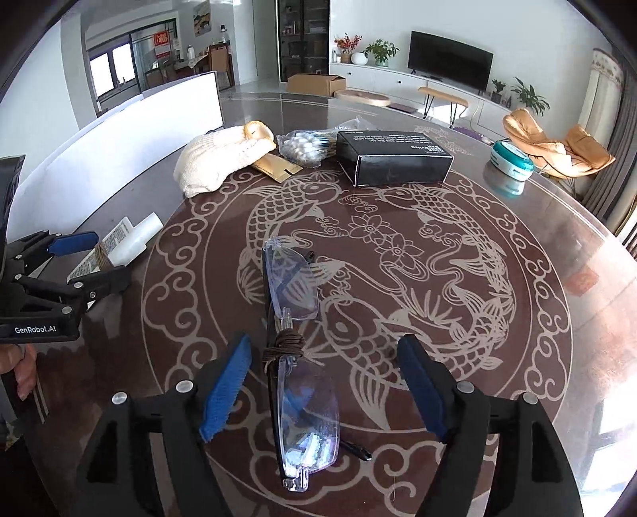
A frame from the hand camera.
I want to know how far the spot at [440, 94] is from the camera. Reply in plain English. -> Maybe 1659 mm.
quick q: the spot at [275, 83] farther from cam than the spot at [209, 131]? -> Yes
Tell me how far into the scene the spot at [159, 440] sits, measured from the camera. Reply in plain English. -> The camera is 86 mm from the spot at [159, 440].
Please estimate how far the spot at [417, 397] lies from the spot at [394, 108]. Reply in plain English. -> Roughly 2647 mm in a straight line.
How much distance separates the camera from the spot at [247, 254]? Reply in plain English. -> I'd estimate 162 mm.
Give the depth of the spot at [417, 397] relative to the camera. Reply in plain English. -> Maybe 83 mm.
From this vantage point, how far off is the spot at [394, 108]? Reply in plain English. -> Maybe 1990 mm.
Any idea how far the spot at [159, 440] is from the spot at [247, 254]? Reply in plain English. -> It's about 132 mm.
